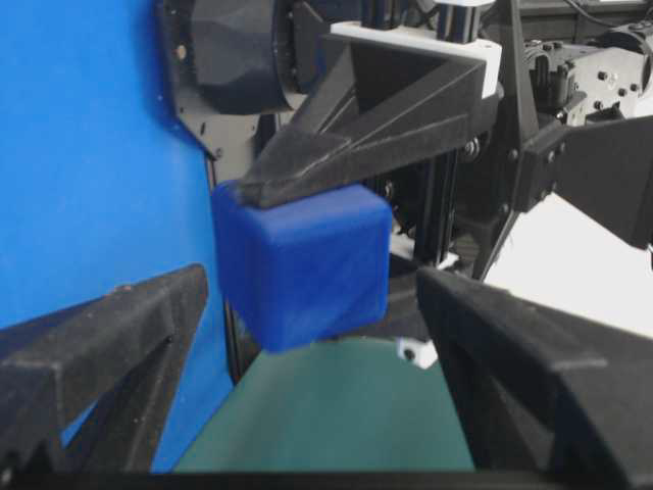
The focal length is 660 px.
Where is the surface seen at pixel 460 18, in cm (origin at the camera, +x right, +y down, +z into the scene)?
(4.2, -7.2, 20.3)

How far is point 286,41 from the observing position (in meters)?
0.561

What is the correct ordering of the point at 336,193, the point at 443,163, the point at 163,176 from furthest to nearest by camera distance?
1. the point at 163,176
2. the point at 443,163
3. the point at 336,193

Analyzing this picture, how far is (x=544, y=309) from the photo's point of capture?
119 mm

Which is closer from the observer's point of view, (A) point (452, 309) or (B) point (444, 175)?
(A) point (452, 309)

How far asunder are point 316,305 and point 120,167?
37.2 centimetres

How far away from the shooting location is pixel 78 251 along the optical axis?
0.465 m

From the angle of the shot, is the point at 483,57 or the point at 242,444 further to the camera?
the point at 242,444

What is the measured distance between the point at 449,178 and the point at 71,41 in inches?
12.24

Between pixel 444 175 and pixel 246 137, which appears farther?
pixel 246 137

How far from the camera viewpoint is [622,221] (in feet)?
0.817

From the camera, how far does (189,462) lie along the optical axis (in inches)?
25.64

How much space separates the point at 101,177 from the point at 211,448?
31.7 centimetres

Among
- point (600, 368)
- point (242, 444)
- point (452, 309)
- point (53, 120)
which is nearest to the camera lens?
point (600, 368)

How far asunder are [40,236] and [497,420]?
0.373 meters

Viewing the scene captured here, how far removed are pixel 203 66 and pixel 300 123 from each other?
0.402 meters

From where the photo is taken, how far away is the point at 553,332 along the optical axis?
0.344 feet

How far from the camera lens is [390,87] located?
215mm

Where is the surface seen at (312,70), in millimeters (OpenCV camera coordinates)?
(-8, -158, 578)

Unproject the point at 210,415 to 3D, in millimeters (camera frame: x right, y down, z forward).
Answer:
(-119, 174, 710)

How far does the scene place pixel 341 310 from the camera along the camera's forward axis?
176 mm

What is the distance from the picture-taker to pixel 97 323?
109 millimetres

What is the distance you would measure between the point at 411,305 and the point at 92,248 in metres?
0.323
